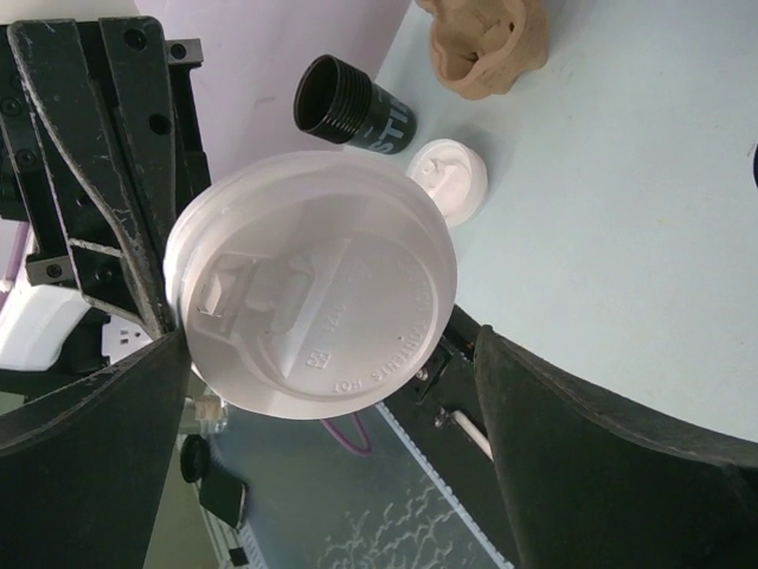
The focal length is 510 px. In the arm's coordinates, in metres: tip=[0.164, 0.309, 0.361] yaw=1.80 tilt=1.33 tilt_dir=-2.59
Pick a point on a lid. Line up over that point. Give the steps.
Lid: at (312, 260)
Going straight down, the gripper lands at: (722, 392)
Gap right in the image: about 0.013 m (measured in the arm's xy plane; from this camera angle, the point appears left of the landing spot)
Gap up in the image: about 0.019 m
Image right, in the arm's axes = (cos(yaw), sin(yaw)) = (cos(1.80), sin(1.80)) = (-0.227, 0.974)
Image up, in the arm's axes = (-sin(yaw), cos(yaw)) = (-0.974, -0.227)
Move = gap right * image right + gap up * image up = 0.013 * (-0.227, 0.974) + 0.019 * (-0.974, -0.227) = (-0.021, 0.008) m
New position = tip + move = (0.164, 0.309) + (-0.021, 0.008) = (0.143, 0.317) m
Distance to move = sqrt((-0.021)^2 + 0.008^2) = 0.022 m
Lined up before the move (within 0.02 m)? 0.022 >= 0.02, so no
